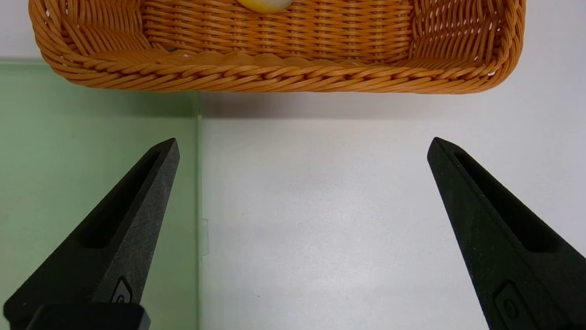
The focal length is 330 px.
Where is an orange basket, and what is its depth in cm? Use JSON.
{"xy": [420, 36], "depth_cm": 26.6}
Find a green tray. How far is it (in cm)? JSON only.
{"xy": [51, 136], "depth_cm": 26.7}
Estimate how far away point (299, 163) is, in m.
0.286
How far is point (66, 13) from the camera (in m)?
0.193
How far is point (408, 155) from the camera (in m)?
0.293
